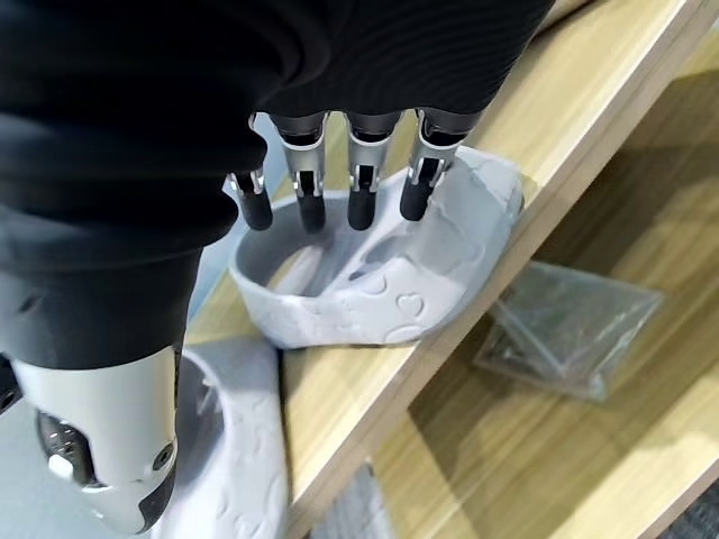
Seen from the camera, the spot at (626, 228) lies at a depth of 315 mm.
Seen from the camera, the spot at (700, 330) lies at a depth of 238 mm.
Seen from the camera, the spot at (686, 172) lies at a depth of 298 mm.
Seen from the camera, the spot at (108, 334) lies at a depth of 66 mm.
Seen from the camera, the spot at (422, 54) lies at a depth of 65 mm.
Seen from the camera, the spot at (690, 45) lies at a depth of 135 mm.
